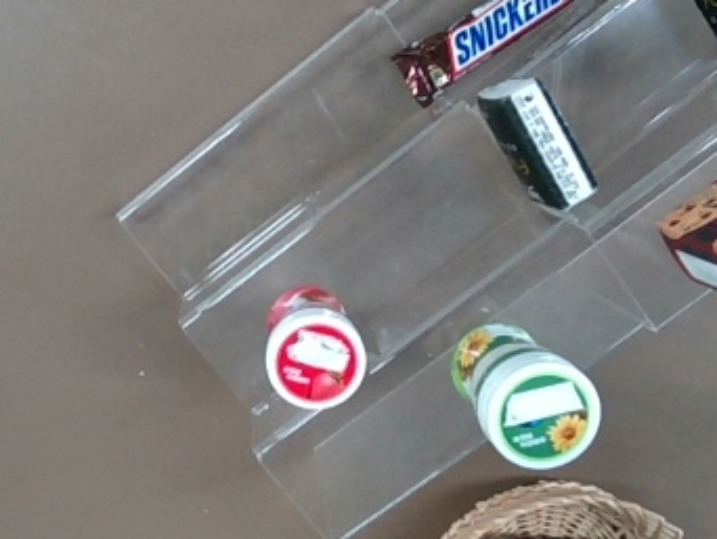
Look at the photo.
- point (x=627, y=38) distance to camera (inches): 23.3
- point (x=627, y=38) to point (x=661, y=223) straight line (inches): 7.1
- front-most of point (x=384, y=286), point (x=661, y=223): point (x=661, y=223)
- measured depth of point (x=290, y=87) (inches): 22.3
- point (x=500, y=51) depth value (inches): 21.7
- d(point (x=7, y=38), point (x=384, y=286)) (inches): 12.2
